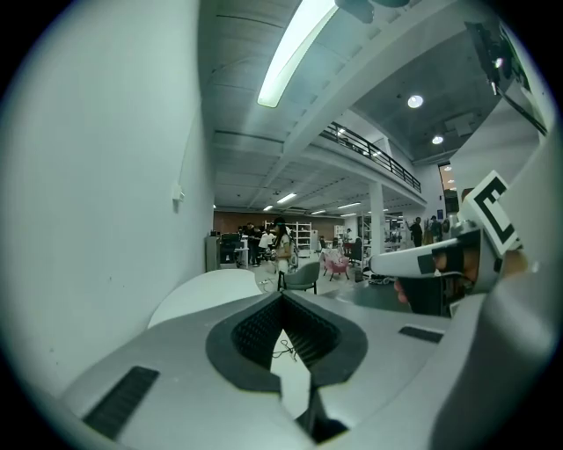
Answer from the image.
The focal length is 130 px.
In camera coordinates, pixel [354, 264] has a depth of 500.7 cm.
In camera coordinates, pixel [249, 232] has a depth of 488.5 cm.
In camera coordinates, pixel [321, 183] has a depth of 390.1 cm.
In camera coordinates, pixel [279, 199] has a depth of 450.3 cm.
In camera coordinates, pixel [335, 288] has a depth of 283.3 cm.
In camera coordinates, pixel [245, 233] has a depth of 496.1 cm.
